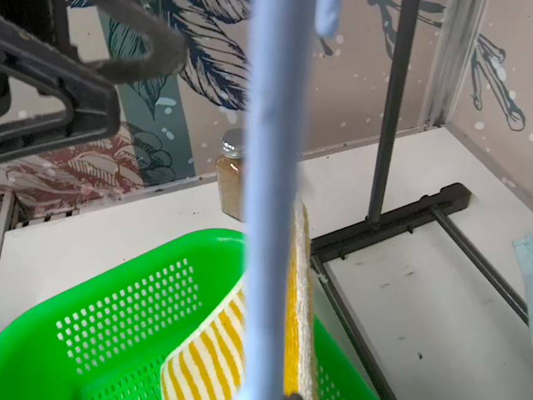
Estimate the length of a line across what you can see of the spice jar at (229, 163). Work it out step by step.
True span ≈ 11.6 cm
Edge pixels: (228, 215), (230, 128)
Apparent span = √((230 - 228)² + (215 - 128)²) = 87 px
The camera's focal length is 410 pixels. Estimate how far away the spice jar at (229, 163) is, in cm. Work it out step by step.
Depth = focal length · true span / apparent span = 410 · 11.6 / 87 = 54.7 cm
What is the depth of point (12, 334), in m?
0.355
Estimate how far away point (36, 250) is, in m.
0.547
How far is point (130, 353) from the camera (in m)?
0.428
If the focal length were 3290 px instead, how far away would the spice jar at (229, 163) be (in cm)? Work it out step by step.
Depth = focal length · true span / apparent span = 3290 · 11.6 / 87 = 438.7 cm
